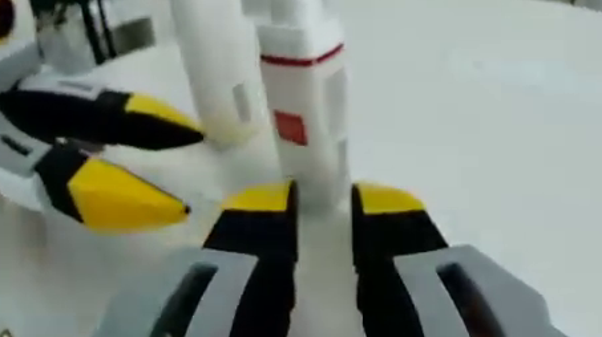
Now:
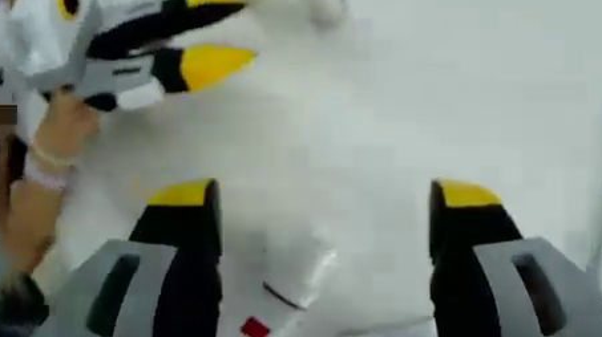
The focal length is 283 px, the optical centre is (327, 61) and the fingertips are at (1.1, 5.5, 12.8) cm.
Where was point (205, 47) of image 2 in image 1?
[111, 166]
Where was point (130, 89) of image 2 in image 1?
[6, 170]
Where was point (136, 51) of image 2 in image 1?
[58, 139]
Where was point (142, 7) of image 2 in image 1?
[80, 87]
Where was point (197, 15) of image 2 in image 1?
[135, 127]
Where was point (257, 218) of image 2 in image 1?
out of view
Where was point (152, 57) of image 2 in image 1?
[49, 148]
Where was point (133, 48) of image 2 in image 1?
[59, 137]
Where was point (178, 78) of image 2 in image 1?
[66, 193]
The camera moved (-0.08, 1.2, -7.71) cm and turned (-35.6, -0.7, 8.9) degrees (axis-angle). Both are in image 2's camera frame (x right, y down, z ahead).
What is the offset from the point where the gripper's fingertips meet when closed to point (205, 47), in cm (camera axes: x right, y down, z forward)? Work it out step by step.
Match in image 1: (111, 166)
Lens distortion: too large to triangulate
Depth: about 17.5 cm
Right of the camera: about -8.1 cm
Down from the camera: about -0.9 cm
From the fingertips = (right, down, depth) - fingertips = (-8.1, -0.9, 17.5) - (1.1, 5.5, 12.8) = (-9.2, -6.4, 4.7) cm
Between the fingers? no
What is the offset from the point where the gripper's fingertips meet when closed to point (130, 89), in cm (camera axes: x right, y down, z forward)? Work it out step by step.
Match in image 1: (6, 170)
Lens distortion: too large to triangulate
Depth: about 14.9 cm
Right of the camera: about -12.6 cm
Down from the camera: about 1.8 cm
From the fingertips = (right, down, depth) - fingertips = (-12.6, 1.8, 14.9) - (1.1, 5.5, 12.8) = (-13.7, -3.7, 2.1) cm
Between the fingers? no
